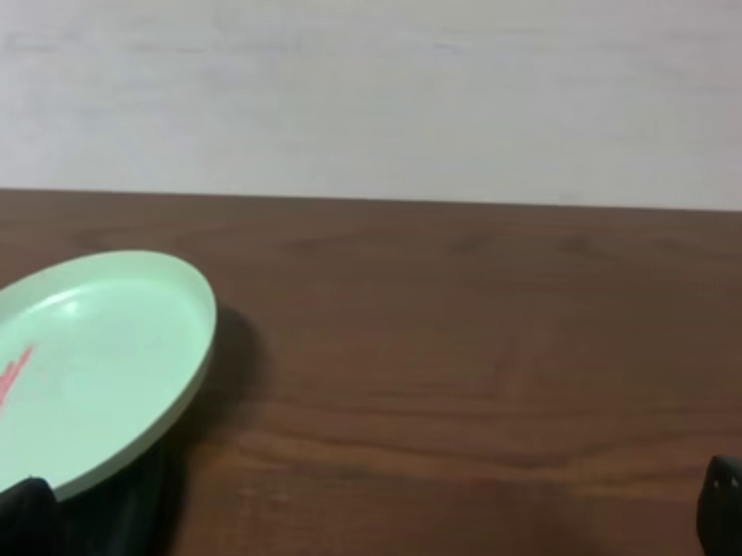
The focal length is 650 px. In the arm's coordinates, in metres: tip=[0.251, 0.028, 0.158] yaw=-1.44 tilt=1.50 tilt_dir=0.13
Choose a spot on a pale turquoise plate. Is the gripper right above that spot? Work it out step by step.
Pale turquoise plate: pixel (50, 385)
Spot straight below the gripper: below the picture
Error right in the picture ≈ -0.177 m
Error up in the picture ≈ 0.219 m
Picture right, in the arm's axes = (cos(yaw), sin(yaw)) = (cos(-1.44), sin(-1.44)) = (0.130, -0.991)
Picture up, in the arm's axes = (-sin(yaw), cos(yaw)) = (0.991, 0.130)
Move = error right * picture right + error up * picture up = -0.177 * (0.130, -0.991) + 0.219 * (0.991, 0.130) = (0.194, 0.204) m
New position = tip + move = (0.251, 0.028) + (0.194, 0.204) = (0.445, 0.232) m
Distance to move = sqrt(0.194^2 + 0.204^2) = 0.282 m
Lined up (within 0.02 m)? 0.282 >= 0.02, so no
